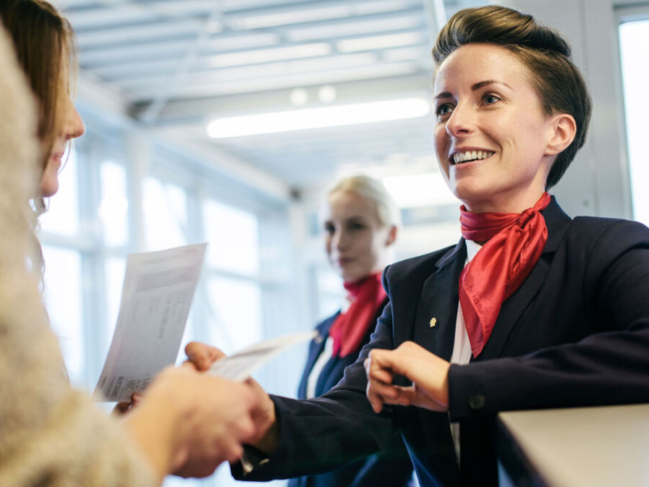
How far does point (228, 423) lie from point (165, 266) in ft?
1.81

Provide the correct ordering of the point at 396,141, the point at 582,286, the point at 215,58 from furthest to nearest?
the point at 396,141 > the point at 215,58 > the point at 582,286

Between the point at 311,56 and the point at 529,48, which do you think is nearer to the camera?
the point at 529,48

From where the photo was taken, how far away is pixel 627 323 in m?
1.36

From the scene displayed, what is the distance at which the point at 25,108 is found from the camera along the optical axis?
0.83m

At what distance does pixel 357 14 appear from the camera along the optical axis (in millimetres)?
7142

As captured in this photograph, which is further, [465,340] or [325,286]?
[325,286]

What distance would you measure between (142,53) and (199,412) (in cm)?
717

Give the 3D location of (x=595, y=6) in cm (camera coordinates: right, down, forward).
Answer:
(86, -76, 236)

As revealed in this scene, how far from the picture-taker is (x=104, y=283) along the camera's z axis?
8.22m

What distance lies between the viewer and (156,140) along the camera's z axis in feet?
30.8

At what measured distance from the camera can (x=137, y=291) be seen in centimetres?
153

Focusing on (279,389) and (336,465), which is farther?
(279,389)

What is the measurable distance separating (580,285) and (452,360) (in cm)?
33

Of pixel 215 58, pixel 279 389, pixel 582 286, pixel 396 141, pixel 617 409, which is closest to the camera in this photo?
pixel 617 409

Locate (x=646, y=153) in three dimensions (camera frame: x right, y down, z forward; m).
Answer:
(1.03, -0.29, 2.38)

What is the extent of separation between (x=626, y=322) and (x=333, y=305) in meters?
13.3

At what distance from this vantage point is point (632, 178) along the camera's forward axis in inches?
93.5

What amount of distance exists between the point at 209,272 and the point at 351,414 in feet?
31.1

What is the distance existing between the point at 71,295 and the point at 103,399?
676 centimetres

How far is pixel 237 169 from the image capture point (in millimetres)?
11578

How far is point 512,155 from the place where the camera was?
5.64ft

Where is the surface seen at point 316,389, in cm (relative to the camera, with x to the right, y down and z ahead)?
(-3, 63, 321)
